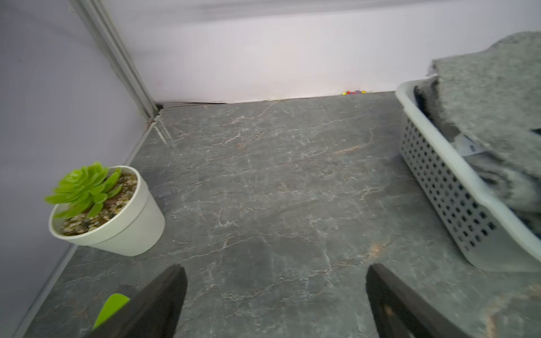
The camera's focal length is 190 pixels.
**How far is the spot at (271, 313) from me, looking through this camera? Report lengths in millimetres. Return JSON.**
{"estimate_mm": 209}

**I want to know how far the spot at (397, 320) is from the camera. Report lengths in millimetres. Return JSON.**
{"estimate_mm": 78}

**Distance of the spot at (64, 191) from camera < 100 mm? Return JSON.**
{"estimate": false}

